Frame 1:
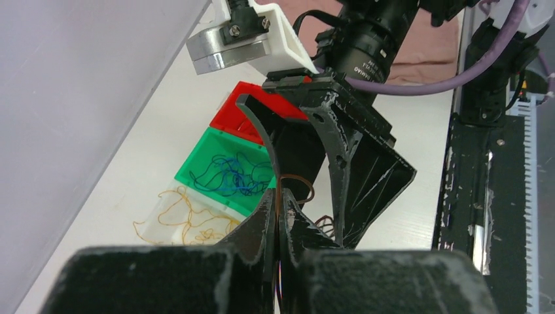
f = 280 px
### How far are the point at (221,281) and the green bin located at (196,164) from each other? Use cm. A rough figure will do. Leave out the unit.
53

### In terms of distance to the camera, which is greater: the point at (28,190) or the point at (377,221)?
point at (28,190)

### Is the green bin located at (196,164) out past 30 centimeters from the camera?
yes

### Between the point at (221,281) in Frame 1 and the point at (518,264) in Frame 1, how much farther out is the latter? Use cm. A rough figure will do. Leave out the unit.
37

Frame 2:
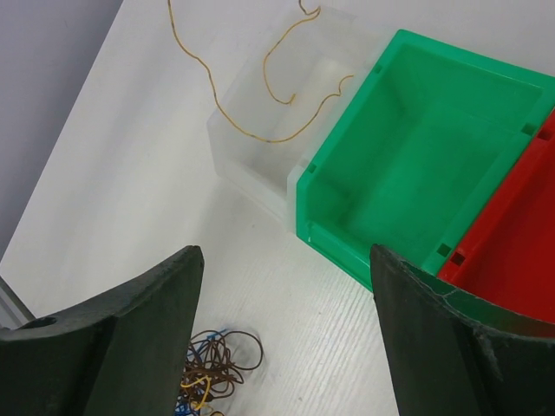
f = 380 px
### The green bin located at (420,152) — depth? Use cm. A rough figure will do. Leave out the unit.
33

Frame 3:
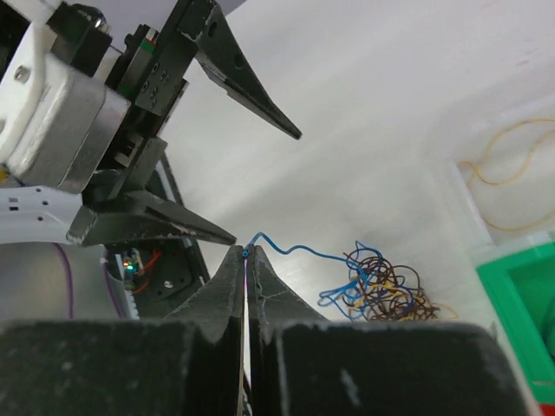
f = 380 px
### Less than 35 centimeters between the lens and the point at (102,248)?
no

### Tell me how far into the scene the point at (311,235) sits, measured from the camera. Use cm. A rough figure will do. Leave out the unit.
47

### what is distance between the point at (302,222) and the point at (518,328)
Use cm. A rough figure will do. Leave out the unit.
24

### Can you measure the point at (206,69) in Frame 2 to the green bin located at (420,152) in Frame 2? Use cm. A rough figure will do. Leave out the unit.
30

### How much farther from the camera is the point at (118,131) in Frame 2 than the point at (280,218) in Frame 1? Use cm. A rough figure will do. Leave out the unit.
45

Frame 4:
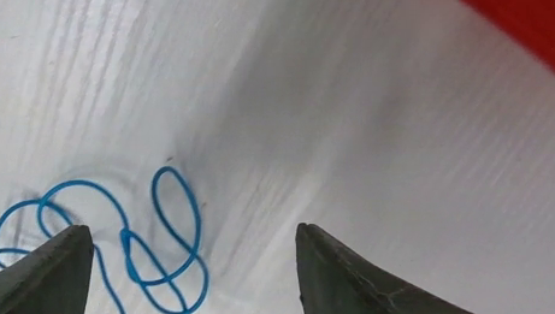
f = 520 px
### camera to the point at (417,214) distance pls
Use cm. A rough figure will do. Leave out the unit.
18

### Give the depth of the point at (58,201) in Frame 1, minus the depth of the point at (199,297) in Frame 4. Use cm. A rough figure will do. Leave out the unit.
41

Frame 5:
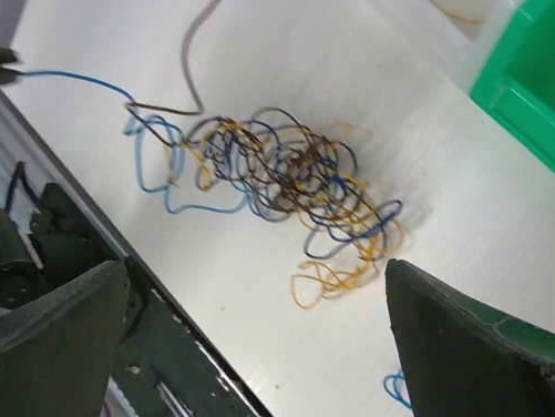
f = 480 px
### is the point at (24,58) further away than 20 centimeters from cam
yes

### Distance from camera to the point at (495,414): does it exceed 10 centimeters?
no

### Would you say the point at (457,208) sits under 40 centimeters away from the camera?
yes

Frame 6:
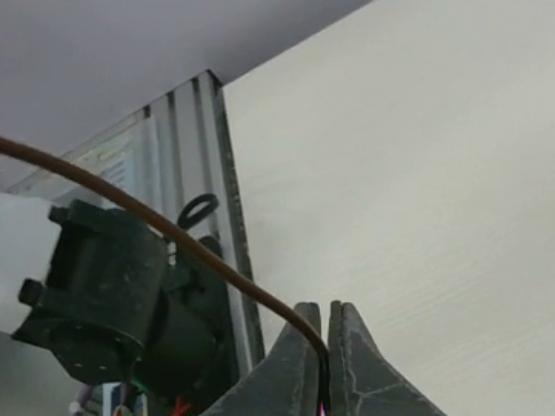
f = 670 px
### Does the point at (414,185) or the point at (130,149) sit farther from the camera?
point at (130,149)

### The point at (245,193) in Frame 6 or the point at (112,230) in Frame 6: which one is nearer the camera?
point at (112,230) in Frame 6

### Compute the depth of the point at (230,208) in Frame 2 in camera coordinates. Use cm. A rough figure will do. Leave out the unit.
42

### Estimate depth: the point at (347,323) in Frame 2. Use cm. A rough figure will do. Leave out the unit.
33

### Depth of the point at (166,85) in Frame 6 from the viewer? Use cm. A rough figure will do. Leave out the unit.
68

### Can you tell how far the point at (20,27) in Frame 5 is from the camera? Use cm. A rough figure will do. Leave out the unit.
57

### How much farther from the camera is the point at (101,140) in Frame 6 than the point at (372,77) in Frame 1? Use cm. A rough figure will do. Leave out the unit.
50

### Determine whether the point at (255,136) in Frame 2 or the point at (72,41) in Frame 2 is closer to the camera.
point at (255,136) in Frame 2

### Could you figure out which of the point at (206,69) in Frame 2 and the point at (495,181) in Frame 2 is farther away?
point at (206,69) in Frame 2

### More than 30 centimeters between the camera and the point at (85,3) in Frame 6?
yes

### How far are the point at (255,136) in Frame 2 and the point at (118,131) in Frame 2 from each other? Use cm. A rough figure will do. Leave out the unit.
26

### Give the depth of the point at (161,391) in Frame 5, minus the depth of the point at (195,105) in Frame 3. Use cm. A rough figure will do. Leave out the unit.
-14

